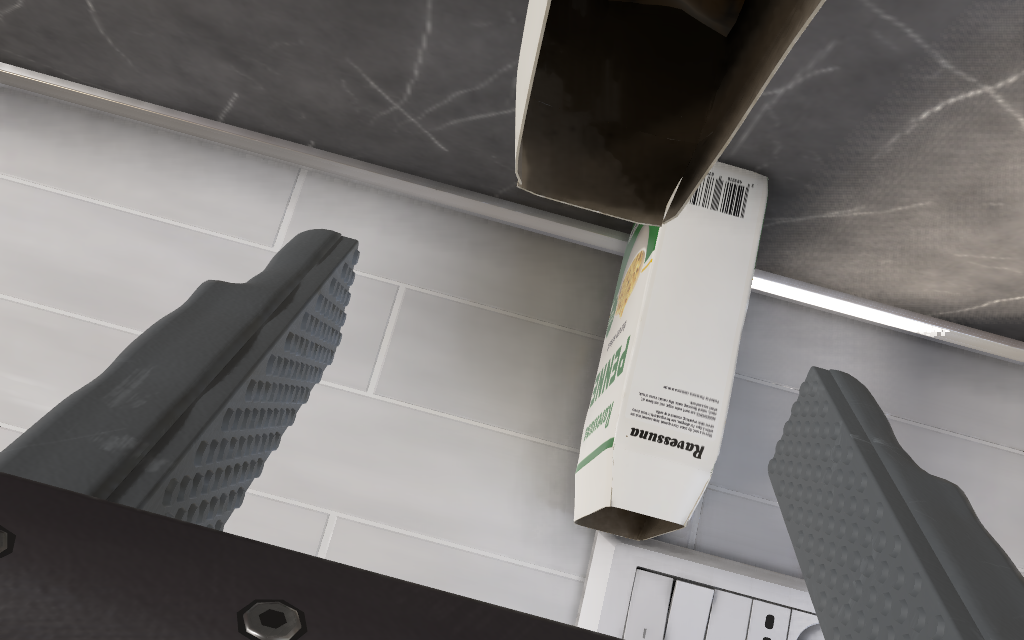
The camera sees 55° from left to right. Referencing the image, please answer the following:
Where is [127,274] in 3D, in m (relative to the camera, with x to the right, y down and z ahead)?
(-0.242, -0.029, 0.614)

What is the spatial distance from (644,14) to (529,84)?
0.229ft

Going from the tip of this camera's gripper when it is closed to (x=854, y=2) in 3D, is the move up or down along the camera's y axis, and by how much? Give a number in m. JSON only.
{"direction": "up", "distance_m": 0.131}

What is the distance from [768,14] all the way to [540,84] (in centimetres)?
5.3

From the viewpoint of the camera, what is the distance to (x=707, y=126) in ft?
0.714

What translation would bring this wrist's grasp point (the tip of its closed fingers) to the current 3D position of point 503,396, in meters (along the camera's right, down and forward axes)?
(-0.016, 0.041, 0.429)

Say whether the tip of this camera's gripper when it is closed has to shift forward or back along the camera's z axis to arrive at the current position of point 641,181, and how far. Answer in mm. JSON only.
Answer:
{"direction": "forward", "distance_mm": 29}

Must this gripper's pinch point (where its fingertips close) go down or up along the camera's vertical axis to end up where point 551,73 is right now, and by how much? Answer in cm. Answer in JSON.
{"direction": "up", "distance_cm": 6.3}

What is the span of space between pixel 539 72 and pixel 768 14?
53mm

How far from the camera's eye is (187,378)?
11.5 cm

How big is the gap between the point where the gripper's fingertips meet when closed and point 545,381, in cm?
43.6

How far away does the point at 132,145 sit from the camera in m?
0.638

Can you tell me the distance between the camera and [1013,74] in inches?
15.65

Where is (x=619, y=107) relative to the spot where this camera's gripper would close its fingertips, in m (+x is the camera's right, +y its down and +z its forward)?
(0.014, -0.056, 0.037)

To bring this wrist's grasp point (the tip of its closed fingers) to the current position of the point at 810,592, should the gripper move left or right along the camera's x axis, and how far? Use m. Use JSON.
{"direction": "right", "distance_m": 0.036}

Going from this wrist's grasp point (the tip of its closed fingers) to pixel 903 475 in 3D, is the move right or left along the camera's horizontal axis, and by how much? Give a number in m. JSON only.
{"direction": "right", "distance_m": 0.047}

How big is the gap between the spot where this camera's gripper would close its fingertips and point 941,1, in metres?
0.270

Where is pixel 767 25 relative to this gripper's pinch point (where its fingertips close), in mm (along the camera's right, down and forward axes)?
(39, -65, 4)

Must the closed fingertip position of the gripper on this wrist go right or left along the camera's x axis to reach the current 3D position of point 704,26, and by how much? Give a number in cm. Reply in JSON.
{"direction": "right", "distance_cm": 3.5}

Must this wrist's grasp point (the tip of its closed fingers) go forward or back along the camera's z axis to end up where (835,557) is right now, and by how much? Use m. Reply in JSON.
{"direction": "back", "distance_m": 0.040}
